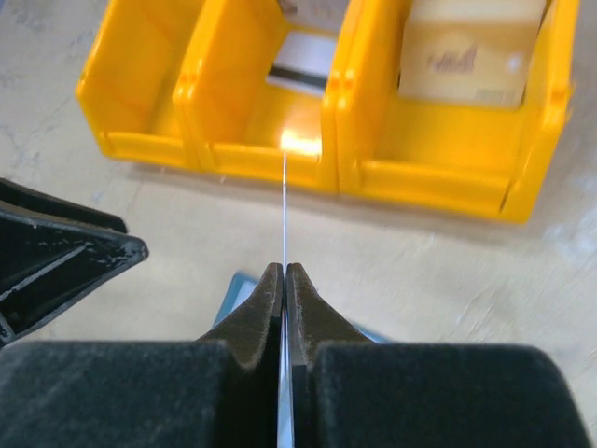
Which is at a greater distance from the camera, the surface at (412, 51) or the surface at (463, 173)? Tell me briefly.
Probably the surface at (412, 51).
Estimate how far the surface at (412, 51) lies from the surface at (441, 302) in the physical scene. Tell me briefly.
Just about 18.0 centimetres.
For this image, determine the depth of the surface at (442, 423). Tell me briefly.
It's roughly 3.0 centimetres from the lens.
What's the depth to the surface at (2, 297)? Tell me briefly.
It's 19.0 centimetres away.
